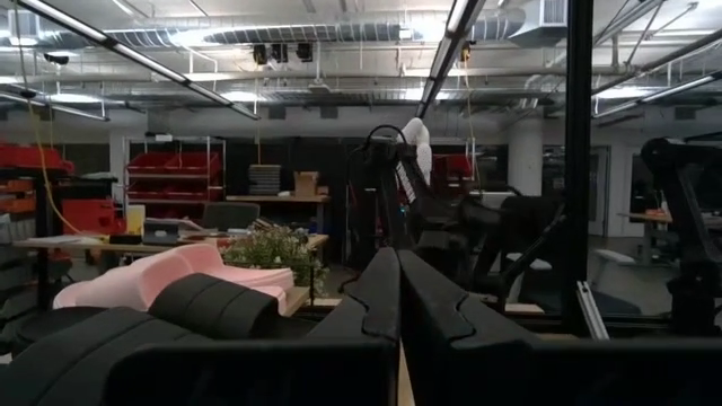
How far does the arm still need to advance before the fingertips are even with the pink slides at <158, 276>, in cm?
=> 24.6 centimeters
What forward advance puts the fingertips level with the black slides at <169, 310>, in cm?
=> 11.6 centimeters
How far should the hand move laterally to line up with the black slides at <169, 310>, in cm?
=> left: 14.5 centimeters
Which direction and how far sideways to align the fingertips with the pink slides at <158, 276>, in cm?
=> left: 23.3 centimeters
